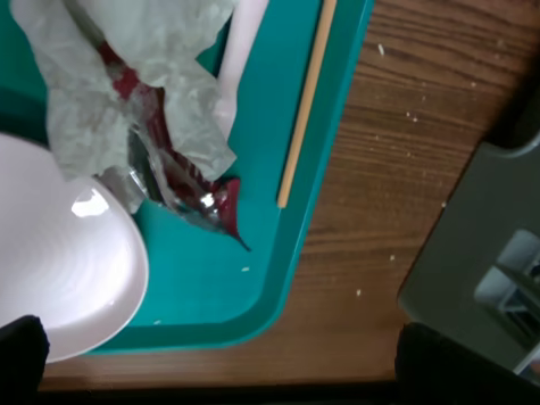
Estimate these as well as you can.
<question>Would moving the gripper 400 mm in its pointing direction leave it still before the big teal serving tray at <217, 286>? Reply YES or NO.</question>
<answer>NO</answer>
<question>I need to line up with the big teal serving tray at <217, 286>. How far sideways?</question>
<answer>Left by 4 mm</answer>
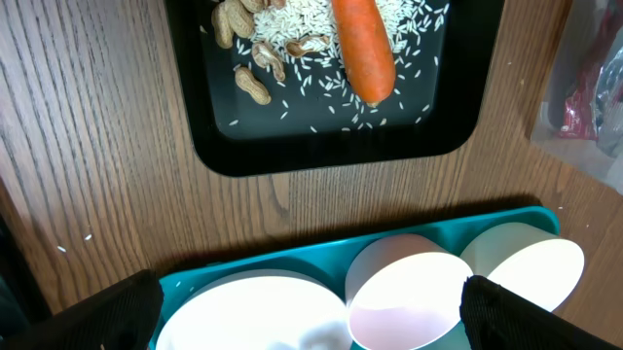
<question>Would moving the gripper 400 mm in its pointing direction leave it still before the big teal serving tray at <321, 261>? Reply YES or NO.</question>
<answer>NO</answer>
<question>I need to line up with the shallow black rectangular tray at <274, 145>. How far sideways?</question>
<answer>Left by 27 mm</answer>
